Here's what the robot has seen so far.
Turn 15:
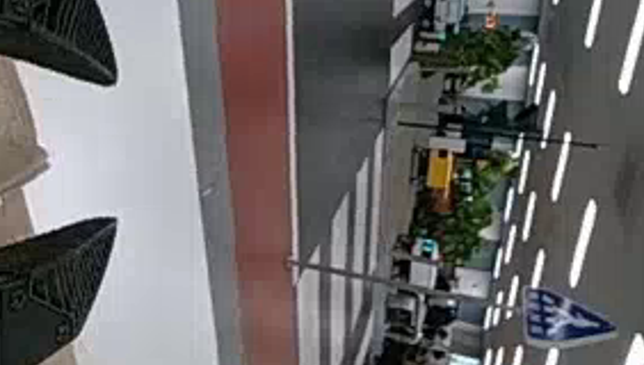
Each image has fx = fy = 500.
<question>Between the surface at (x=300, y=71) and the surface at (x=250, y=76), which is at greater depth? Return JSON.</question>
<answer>{"estimate": "surface at (x=300, y=71)"}</answer>
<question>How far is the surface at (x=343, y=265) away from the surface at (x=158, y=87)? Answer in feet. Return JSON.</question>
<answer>{"estimate_ft": 16.6}</answer>
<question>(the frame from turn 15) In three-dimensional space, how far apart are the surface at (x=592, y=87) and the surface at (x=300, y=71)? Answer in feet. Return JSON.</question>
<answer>{"estimate_ft": 18.5}</answer>
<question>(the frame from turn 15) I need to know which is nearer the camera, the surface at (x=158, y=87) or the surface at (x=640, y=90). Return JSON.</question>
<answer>{"estimate": "surface at (x=158, y=87)"}</answer>
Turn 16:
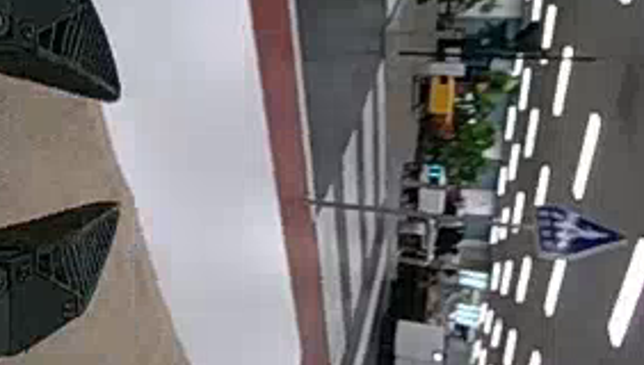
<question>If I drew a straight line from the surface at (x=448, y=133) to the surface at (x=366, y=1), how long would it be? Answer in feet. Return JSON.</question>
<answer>{"estimate_ft": 20.0}</answer>
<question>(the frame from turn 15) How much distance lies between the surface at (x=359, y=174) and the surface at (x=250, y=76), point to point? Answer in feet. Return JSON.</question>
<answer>{"estimate_ft": 10.1}</answer>
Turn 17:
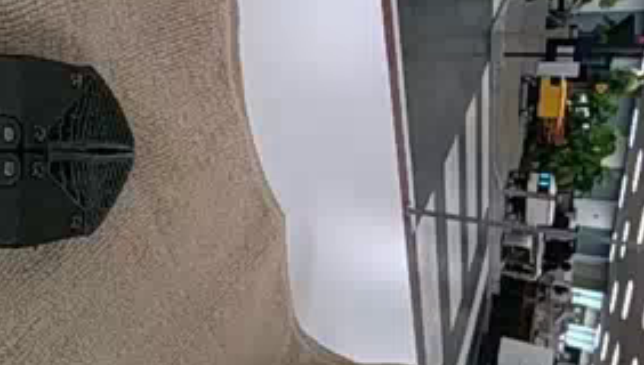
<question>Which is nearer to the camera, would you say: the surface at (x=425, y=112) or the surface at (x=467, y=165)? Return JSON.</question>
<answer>{"estimate": "surface at (x=425, y=112)"}</answer>
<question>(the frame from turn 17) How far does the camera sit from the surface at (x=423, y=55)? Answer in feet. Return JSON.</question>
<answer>{"estimate_ft": 11.2}</answer>
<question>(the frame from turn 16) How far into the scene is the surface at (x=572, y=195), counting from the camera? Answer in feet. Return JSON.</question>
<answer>{"estimate_ft": 23.9}</answer>
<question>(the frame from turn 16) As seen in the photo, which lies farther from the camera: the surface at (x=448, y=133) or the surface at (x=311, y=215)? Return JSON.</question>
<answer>{"estimate": "surface at (x=448, y=133)"}</answer>
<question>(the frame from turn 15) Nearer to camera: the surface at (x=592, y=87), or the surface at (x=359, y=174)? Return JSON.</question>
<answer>{"estimate": "surface at (x=359, y=174)"}</answer>
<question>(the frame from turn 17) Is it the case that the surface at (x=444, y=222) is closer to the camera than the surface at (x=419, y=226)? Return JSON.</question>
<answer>{"estimate": false}</answer>
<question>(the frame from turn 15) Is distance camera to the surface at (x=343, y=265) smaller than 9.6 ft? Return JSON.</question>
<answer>{"estimate": false}</answer>
